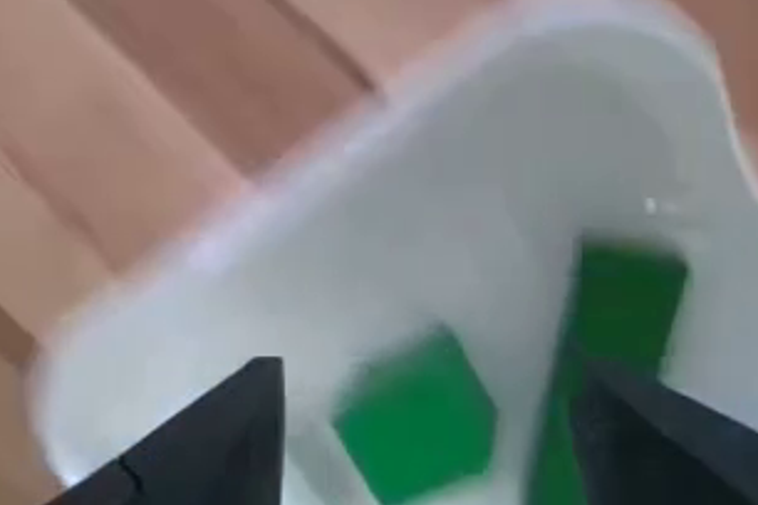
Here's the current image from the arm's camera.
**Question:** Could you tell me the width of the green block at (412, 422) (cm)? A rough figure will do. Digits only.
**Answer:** 4

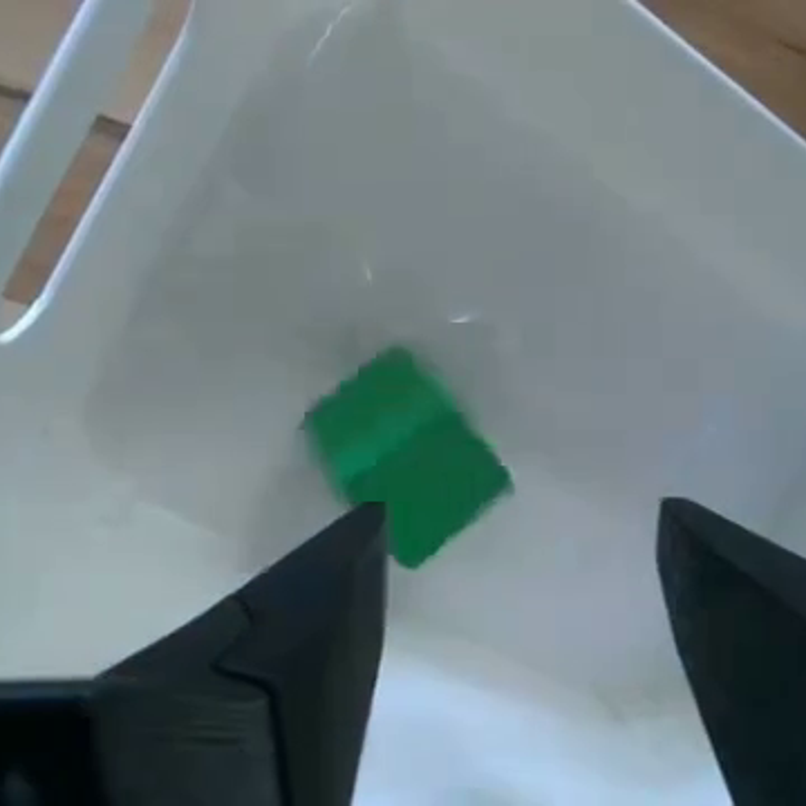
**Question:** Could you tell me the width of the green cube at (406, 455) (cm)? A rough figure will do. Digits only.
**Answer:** 3

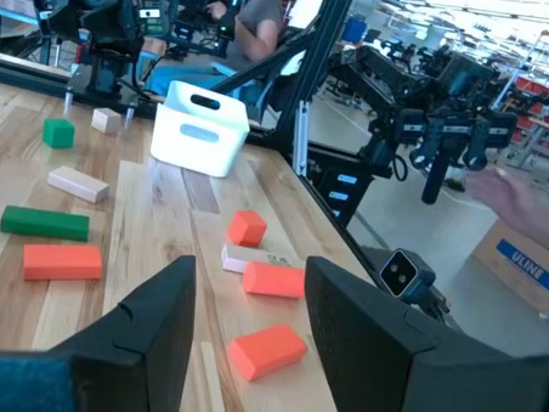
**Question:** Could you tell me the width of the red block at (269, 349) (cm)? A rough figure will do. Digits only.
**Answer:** 3

